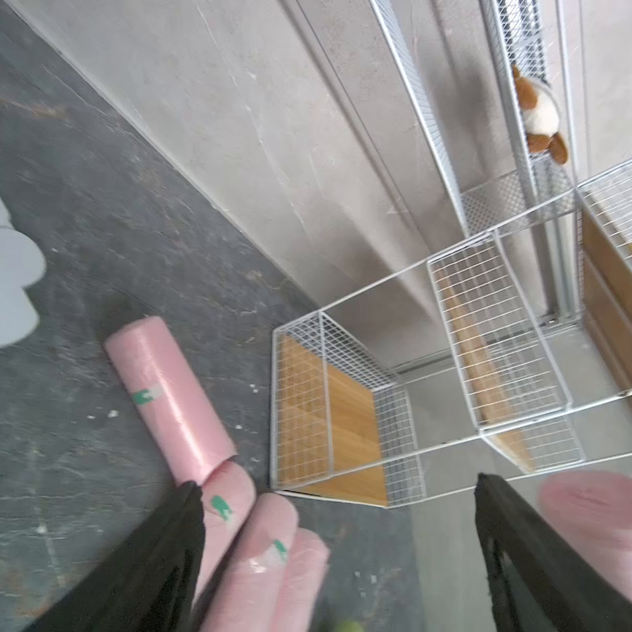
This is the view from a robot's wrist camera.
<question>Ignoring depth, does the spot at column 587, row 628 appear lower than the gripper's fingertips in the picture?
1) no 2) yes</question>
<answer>2</answer>
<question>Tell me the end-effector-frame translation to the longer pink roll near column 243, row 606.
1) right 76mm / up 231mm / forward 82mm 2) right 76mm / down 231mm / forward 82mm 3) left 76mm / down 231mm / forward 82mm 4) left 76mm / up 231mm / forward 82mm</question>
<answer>3</answer>
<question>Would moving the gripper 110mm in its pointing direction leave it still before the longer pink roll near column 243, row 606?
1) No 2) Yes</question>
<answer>1</answer>
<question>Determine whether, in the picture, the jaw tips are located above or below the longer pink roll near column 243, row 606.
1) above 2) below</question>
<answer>1</answer>
